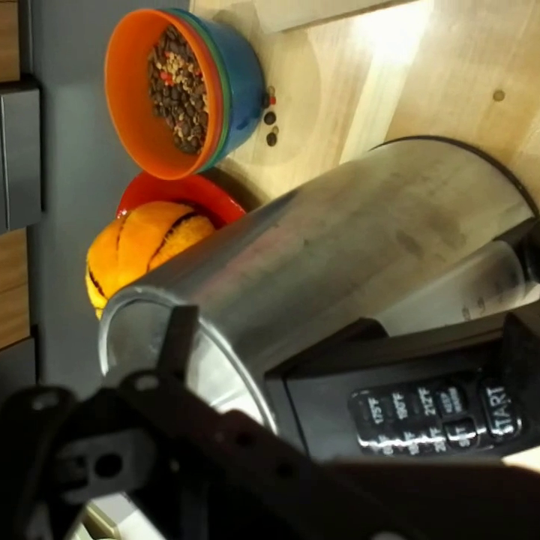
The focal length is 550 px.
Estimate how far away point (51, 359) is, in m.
4.09
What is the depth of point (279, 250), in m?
0.24
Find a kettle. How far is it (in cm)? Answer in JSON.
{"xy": [356, 287], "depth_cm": 22.7}
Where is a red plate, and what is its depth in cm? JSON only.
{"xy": [193, 190], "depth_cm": 48.4}
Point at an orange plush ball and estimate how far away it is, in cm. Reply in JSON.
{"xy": [163, 227], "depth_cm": 45.9}
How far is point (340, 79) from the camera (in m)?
0.38
